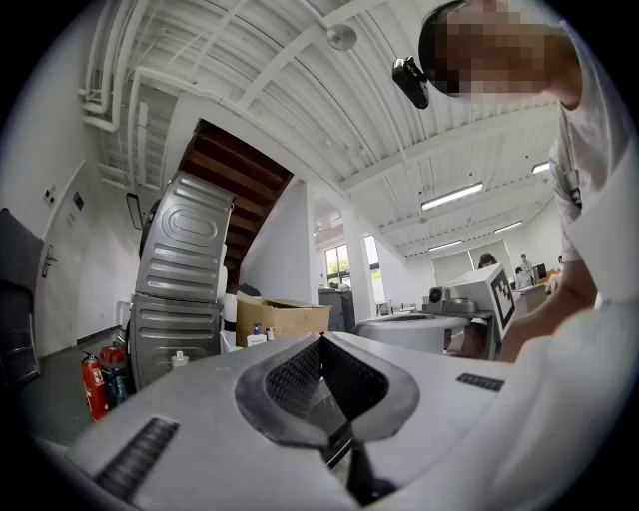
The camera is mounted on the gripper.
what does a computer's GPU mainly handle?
Graphics and parallel computation
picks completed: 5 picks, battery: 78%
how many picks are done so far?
5 picks have been completed.
Which has more distance from the camera: pixel [278, 295] or the bottle at pixel [255, 336]?
The more distant is pixel [278, 295].
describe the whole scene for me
It's a bright indoor room with a white beamed ceiling, strip lights and a staircase seen from below. A cardboard box and large ribbed grey panels stand behind the gripper, with a red fire extinguisher on the floor to the left. A person leans in on the right, and there are windows and more work areas further back.
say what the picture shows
A fisheye view past a gripper's jaws into a white-walled room, with a person in a light top leaning in on the right.
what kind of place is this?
Indoor workshop or lab space
What's the distance to pixel [266, 209] from the camera position?
It's roughly 2.10 metres from the lens.
Would you say pixel [294, 213] sits under 3 metres away from the camera?
yes
